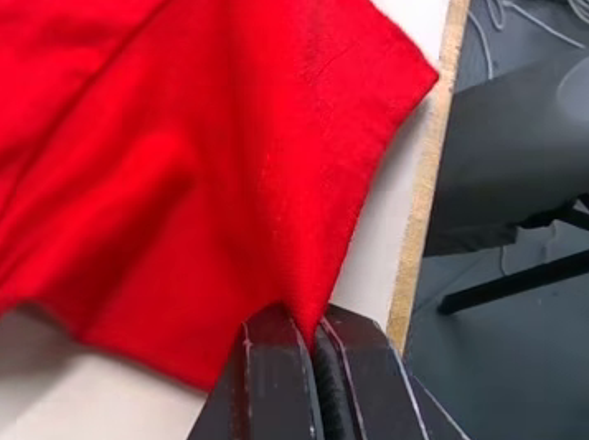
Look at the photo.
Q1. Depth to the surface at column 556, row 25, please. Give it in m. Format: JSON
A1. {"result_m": 1.182}

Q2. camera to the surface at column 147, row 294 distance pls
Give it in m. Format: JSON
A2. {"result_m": 0.110}

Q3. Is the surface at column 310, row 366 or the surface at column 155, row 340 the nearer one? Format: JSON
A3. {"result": "surface at column 310, row 366"}

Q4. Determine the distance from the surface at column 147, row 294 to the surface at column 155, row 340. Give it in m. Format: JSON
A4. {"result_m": 0.008}

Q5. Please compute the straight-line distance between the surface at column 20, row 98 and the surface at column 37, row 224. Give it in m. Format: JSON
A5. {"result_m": 0.029}

